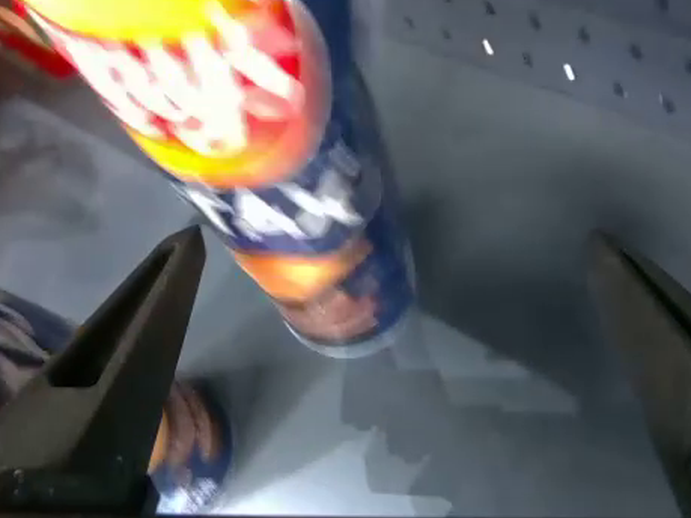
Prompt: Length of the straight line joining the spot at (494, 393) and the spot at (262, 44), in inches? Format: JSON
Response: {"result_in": 6.8}

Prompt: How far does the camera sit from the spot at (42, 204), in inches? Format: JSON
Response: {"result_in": 11.3}

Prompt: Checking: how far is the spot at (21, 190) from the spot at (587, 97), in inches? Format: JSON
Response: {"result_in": 12.7}

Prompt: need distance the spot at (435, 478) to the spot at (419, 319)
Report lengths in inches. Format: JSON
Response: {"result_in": 2.6}

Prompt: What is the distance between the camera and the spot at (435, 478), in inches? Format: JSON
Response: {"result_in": 7.5}

